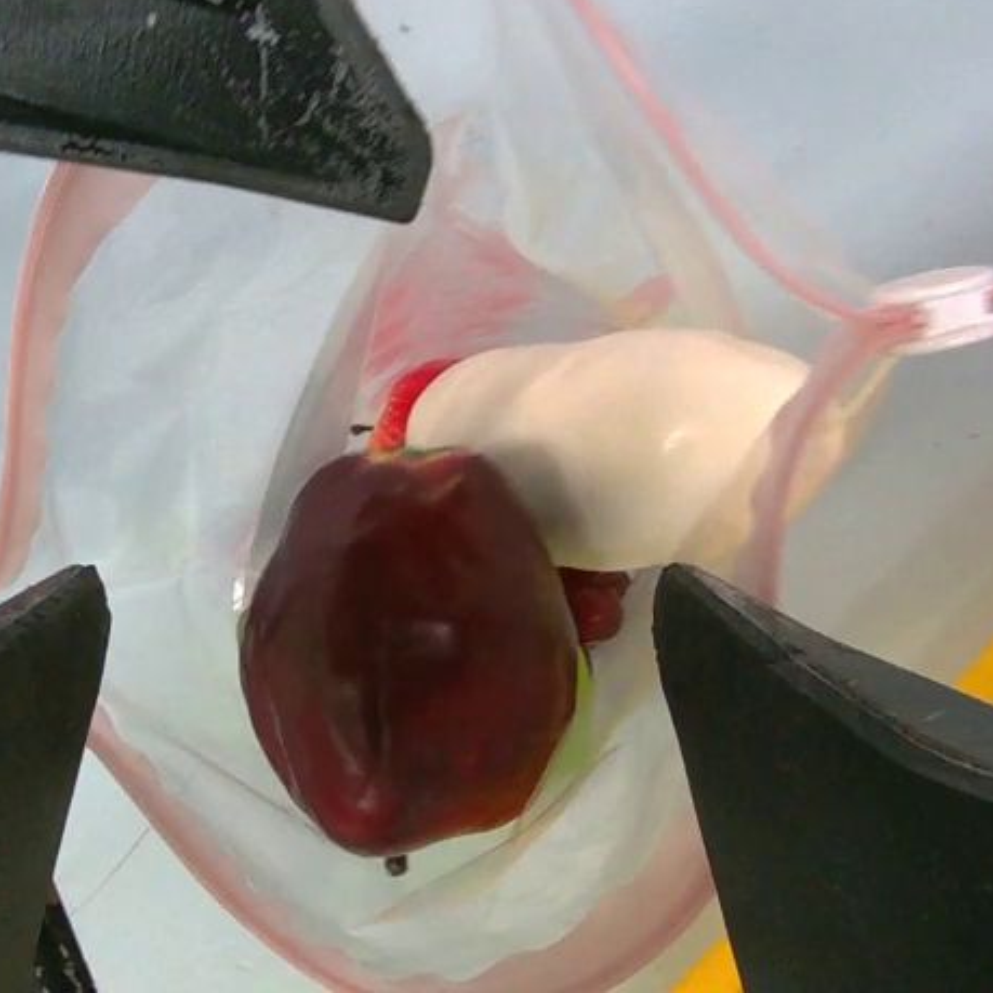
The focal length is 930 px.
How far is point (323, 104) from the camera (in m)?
0.125
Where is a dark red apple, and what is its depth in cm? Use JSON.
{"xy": [409, 637], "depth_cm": 17.2}
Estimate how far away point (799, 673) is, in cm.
9.8
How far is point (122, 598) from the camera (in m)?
0.409
